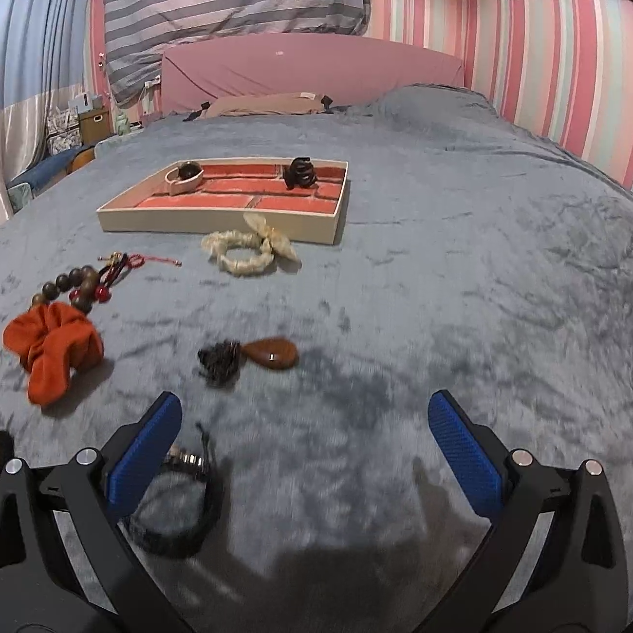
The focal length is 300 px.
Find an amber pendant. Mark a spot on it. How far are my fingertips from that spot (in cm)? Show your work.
Where the fingertips would meet: at (304, 392), depth ≈ 12.9 cm
Amber pendant: at (276, 352), depth ≈ 20.0 cm
Forward = object depth − fingertip depth = 20.0 − 12.9 = 7.1 cm
Right of the fingertips ≈ -1.8 cm
Down from the fingertips ≈ -0.8 cm
Distance = √(forward² + right² + down²) = √(7.1² + (-1.8)² + (-0.8)²) = 7.4 cm
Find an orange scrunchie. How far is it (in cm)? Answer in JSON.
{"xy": [54, 337], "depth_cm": 14.7}
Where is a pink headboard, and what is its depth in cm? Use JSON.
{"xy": [349, 69], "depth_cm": 140.0}
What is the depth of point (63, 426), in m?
0.146
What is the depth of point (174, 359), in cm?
19.7
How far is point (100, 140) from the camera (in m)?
1.553
